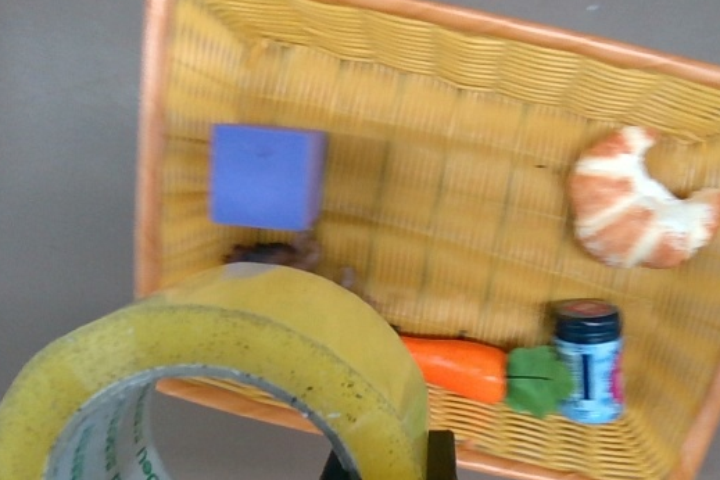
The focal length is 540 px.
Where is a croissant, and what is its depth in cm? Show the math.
Location: (630, 224)
Edges: (581, 156), (693, 254)
Apparent size = √((693 − 581)² + (254 − 156)²) = 149 px
Real size ≈ 9.7 cm
Distance = focal length × real size ÷ apparent size = 540 × 9.7 ÷ 149 = 35.2 cm
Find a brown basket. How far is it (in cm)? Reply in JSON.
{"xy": [458, 113], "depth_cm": 37.9}
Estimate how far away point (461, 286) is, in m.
0.41
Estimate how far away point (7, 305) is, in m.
0.44
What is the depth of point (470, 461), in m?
0.38
